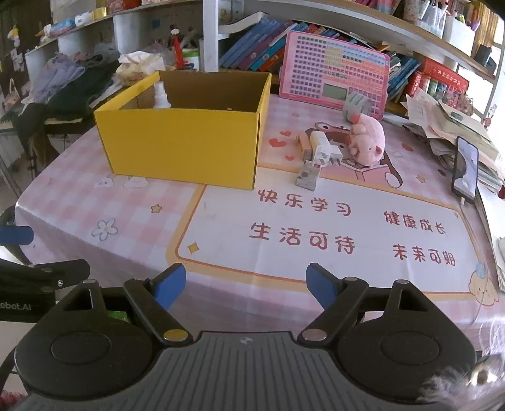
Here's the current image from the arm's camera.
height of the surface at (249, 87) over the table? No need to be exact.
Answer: 0.09 m
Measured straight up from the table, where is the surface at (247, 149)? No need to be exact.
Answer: 0.07 m
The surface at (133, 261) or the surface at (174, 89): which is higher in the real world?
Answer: The surface at (174, 89)
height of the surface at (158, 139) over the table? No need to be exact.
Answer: 0.07 m
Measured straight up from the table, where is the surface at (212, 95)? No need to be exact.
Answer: 0.06 m
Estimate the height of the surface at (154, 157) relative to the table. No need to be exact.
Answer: 0.04 m
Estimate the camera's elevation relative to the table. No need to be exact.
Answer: 0.23 m
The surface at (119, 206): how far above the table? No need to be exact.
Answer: 0.00 m
